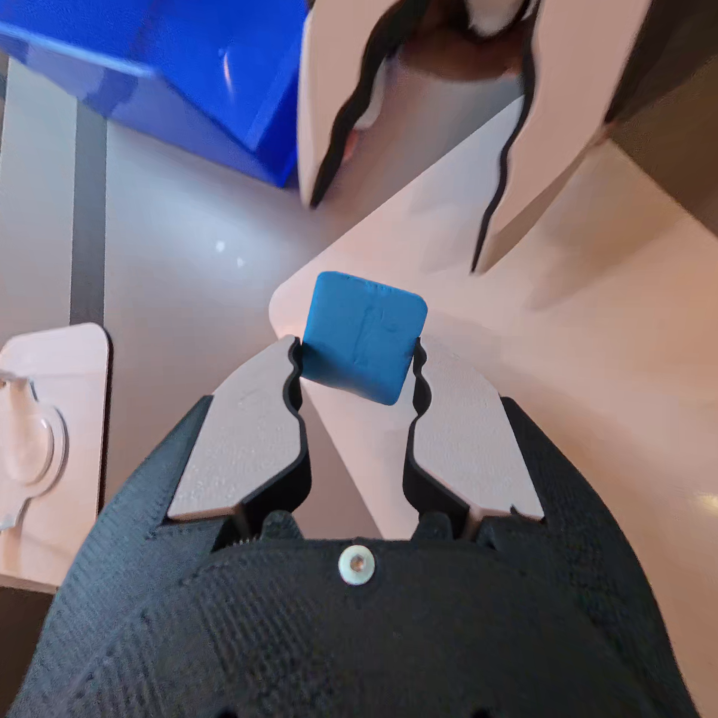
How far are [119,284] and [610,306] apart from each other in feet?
1.255

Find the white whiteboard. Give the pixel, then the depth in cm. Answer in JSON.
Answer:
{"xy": [563, 369], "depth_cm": 16.5}

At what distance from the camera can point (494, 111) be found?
192 millimetres

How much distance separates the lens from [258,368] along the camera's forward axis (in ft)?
0.339

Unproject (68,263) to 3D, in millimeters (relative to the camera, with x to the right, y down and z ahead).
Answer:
(-299, -99, 310)

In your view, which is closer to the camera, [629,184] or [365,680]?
[365,680]

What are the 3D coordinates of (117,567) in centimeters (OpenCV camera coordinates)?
(-4.2, 3.6, 5.3)

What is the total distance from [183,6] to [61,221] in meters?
0.248

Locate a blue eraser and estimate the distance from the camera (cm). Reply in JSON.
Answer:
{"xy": [363, 338], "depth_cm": 12.9}

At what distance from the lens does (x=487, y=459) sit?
2.86 inches

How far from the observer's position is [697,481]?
0.143 m

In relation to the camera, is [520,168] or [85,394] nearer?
[520,168]

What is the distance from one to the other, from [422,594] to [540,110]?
132mm

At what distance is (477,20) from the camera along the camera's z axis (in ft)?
0.373

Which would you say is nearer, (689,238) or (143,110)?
(689,238)

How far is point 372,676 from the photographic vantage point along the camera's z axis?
3.9 cm

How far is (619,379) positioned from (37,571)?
469 millimetres

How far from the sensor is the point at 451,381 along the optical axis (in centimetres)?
9.8

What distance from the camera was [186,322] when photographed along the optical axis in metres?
0.253
